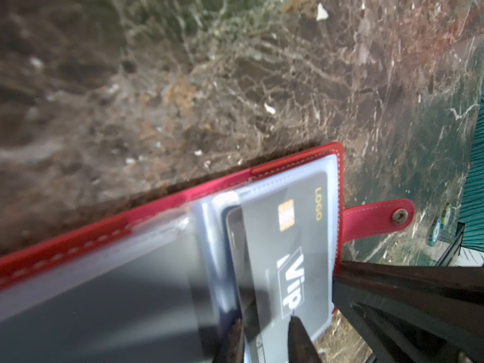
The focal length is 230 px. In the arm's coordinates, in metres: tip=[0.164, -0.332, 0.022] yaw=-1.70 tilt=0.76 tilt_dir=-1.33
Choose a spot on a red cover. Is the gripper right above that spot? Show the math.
Red cover: pixel (367, 220)
Spot straight below the gripper: (258, 328)
Error right in the picture ≈ 0.087 m
Error up in the picture ≈ 0.026 m
Picture right, in the arm's axes = (cos(yaw), sin(yaw)) = (cos(-1.70), sin(-1.70)) = (-0.129, -0.992)
Picture up, in the arm's axes = (-sin(yaw), cos(yaw)) = (0.992, -0.129)
Move = error right × picture right + error up × picture up = 0.087 × (-0.129, -0.992) + 0.026 × (0.992, -0.129) = (0.015, -0.090) m
Goal = tip + move = (0.164, -0.332) + (0.015, -0.090) = (0.179, -0.422) m
Length of the move = √(0.015² + (-0.090)²) = 0.091 m
Lined up (within 0.02 m)? 0.091 ≥ 0.02, so no
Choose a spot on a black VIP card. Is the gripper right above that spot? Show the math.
Black VIP card: pixel (280, 261)
Spot straight below the gripper: (258, 328)
Error right in the picture ≈ 0.012 m
Error up in the picture ≈ 0.025 m
Picture right, in the arm's axes = (cos(yaw), sin(yaw)) = (cos(-1.70), sin(-1.70)) = (-0.129, -0.992)
Picture up, in the arm's axes = (-sin(yaw), cos(yaw)) = (0.992, -0.129)
Move = error right × picture right + error up × picture up = 0.012 × (-0.129, -0.992) + 0.025 × (0.992, -0.129) = (0.023, -0.015) m
Goal = tip + move = (0.164, -0.332) + (0.023, -0.015) = (0.187, -0.347) m
Length of the move = √(0.023² + (-0.015)²) = 0.027 m
Lined up (within 0.02 m)? 0.027 ≥ 0.02, so no
